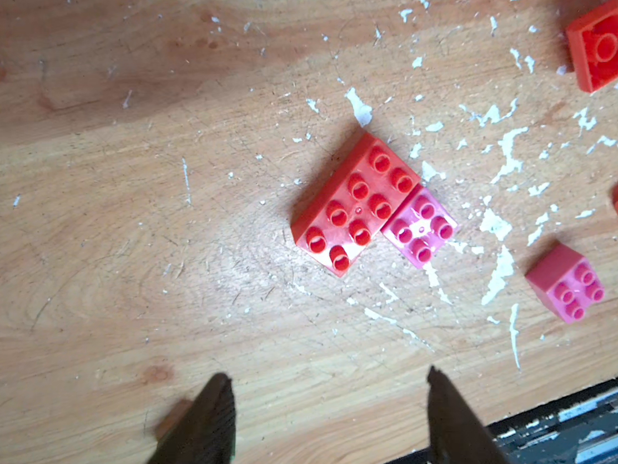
Robot gripper fingers open to 20mm: is the pink brick at [564, 280] too wide to fit between them?
Answer: yes
Which lateral direction should the pink brick at [564, 280] be displaced in so that it is horizontally centred in the frame, the camera remaining stationary?
Answer: left
